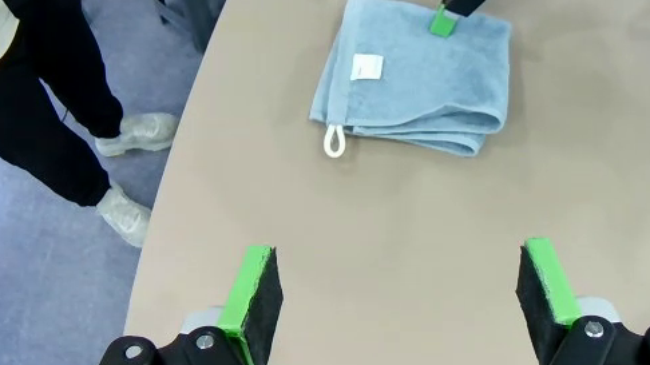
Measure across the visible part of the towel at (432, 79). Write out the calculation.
True size: about 19.4 cm
Edge pixels: (323, 74), (507, 83)
Size in the image = sqrt((507 - 323)^2 + (83 - 74)^2) = 184 px
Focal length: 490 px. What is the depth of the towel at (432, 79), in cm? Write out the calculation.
Depth = focal length * true size / size in the image = 490 * 19.4 / 184 = 51.7 cm
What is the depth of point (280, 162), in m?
0.467
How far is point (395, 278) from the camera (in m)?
0.419
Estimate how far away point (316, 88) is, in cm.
50.9
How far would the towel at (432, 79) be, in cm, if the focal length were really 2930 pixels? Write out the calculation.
Depth = focal length * true size / size in the image = 2930 * 19.4 / 184 = 308.9 cm
